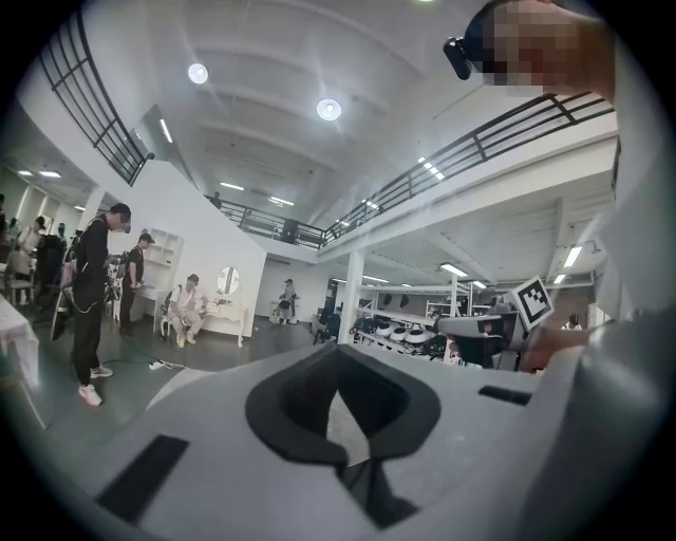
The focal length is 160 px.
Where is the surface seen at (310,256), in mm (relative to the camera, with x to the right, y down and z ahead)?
(-916, -368, 5422)

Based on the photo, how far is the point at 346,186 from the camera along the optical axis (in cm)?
628.7

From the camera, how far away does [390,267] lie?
15.965 feet

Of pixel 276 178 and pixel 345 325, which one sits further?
pixel 276 178

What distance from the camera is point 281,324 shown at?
5.173 metres

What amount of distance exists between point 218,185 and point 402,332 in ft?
30.917

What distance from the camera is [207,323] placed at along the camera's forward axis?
107.10 inches

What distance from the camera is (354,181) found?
598.4 cm

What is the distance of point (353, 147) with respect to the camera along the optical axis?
180.49 inches

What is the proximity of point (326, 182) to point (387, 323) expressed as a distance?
5987 mm

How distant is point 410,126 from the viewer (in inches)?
139.14

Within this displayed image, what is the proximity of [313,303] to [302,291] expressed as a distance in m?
0.662

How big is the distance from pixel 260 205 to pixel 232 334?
7.265 meters

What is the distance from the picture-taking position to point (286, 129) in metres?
4.017

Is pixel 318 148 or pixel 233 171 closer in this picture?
pixel 318 148

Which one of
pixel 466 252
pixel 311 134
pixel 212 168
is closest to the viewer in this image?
pixel 466 252

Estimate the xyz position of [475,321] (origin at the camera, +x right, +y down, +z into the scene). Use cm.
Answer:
(19.7, 7.8, 17.6)
